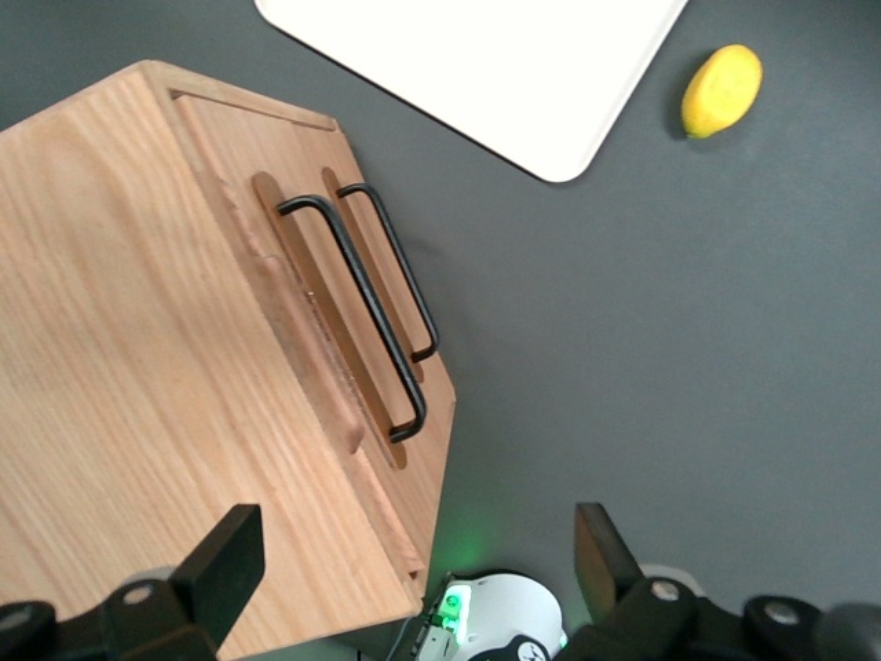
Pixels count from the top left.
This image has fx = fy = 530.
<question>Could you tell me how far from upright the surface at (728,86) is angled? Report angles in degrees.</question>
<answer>Roughly 81°</answer>
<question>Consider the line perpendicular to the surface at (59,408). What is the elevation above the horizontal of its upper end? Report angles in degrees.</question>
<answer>Roughly 89°</answer>
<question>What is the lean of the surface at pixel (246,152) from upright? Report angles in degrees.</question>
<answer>Roughly 1°</answer>
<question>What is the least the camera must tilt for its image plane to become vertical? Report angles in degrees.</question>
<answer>Roughly 71°</answer>
